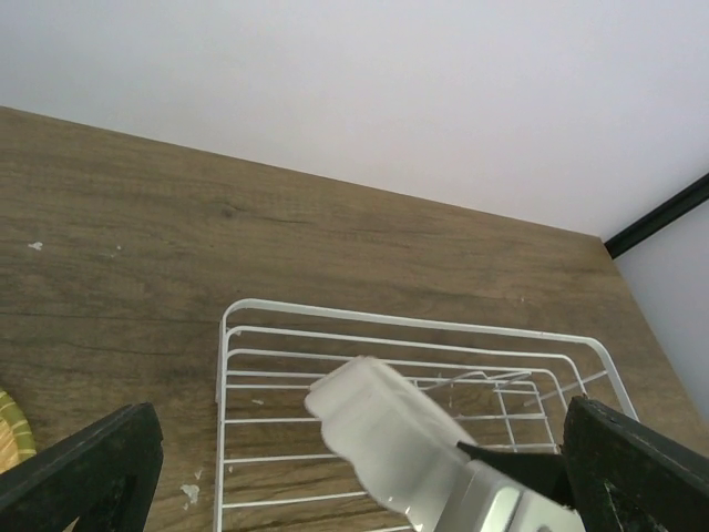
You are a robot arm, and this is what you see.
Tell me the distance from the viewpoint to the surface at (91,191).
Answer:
about 42.5 centimeters
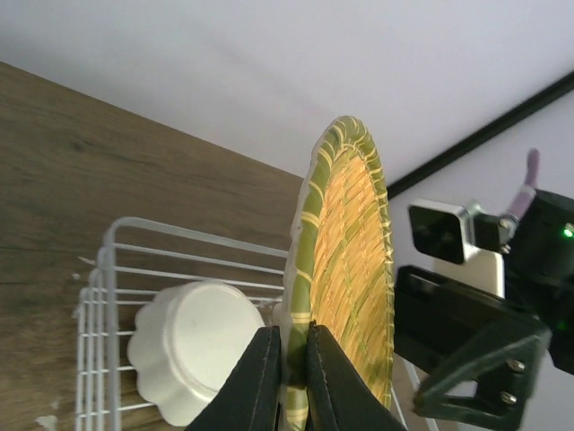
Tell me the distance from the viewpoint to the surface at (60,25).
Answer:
about 37.4 centimeters
